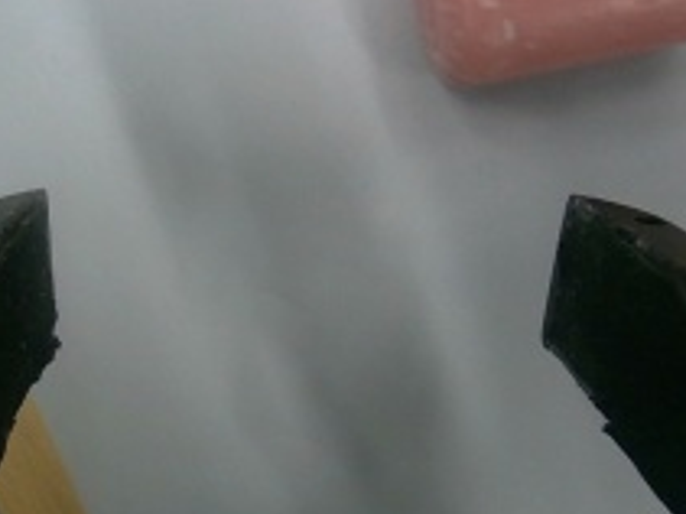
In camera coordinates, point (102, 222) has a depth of 0.142 meters.
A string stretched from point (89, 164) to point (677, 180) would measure 0.119 meters.
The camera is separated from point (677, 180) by 0.152 meters.
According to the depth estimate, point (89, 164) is 0.139 meters from the camera.
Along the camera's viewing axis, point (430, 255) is 0.151 meters out.
